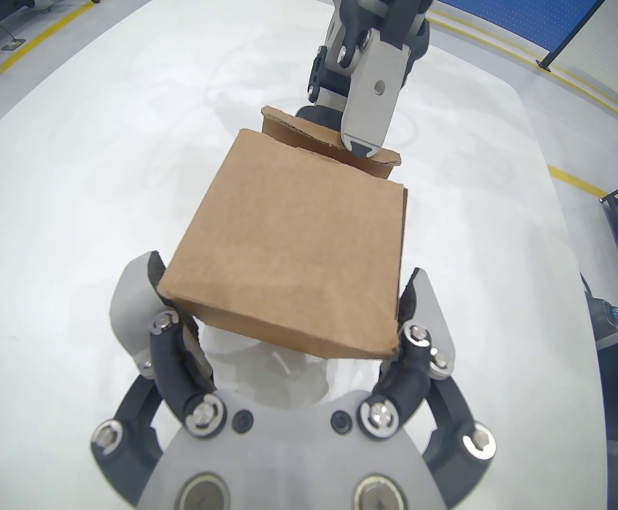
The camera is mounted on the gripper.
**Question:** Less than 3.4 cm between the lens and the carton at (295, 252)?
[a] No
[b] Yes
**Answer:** [a]

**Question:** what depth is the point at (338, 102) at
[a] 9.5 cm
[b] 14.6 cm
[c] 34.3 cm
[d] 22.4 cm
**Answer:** [b]

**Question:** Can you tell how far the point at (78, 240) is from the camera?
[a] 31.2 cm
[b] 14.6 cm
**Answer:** [b]

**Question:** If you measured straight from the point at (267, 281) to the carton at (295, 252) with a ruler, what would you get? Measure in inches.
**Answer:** 0.6 in

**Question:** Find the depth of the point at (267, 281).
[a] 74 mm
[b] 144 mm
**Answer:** [a]

